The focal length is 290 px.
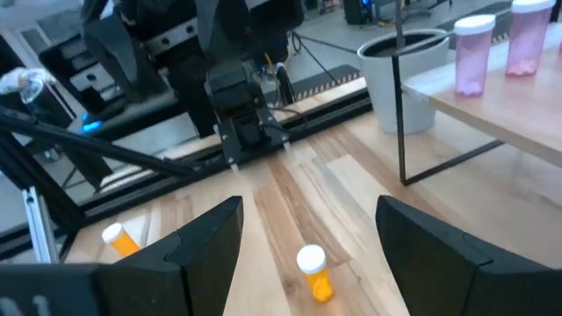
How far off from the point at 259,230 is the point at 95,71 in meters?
0.271

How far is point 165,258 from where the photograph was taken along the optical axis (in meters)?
0.060

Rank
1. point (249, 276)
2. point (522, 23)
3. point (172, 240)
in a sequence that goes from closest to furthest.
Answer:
point (172, 240)
point (522, 23)
point (249, 276)

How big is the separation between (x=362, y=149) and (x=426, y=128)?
114 millimetres

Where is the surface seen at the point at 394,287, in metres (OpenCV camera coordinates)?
(0.110, 0.127, 0.279)

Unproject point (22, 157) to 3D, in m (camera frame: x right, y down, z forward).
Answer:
(-0.412, -0.003, 0.442)

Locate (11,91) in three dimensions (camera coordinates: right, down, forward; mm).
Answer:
(-2942, -734, 3034)

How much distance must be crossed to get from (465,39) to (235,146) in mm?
425

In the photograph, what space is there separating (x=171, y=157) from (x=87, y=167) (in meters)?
1.354

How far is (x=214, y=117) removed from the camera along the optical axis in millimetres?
925

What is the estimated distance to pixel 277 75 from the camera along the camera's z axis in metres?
1.388

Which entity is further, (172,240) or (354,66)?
(354,66)

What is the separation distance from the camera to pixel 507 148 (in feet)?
1.286

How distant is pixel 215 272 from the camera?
7.5cm

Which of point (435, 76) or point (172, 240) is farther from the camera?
point (435, 76)

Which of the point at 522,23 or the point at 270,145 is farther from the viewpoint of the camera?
the point at 270,145

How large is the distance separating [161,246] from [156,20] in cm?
19.7

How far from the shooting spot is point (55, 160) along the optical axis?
3528mm

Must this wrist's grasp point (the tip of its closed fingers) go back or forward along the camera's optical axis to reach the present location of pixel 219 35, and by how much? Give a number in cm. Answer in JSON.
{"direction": "forward", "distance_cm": 5.9}

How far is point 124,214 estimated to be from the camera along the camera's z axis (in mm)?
526

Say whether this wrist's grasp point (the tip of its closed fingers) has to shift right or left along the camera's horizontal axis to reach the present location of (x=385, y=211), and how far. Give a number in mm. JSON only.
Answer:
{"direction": "right", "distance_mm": 24}

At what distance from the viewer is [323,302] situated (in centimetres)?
28.6

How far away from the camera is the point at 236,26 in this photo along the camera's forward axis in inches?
7.91

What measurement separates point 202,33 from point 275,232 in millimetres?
287

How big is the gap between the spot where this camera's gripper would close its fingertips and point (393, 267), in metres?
0.035

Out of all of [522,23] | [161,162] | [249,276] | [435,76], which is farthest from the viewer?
[161,162]

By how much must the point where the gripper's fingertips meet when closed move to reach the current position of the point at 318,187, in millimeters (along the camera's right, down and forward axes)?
(42, 24, 328)
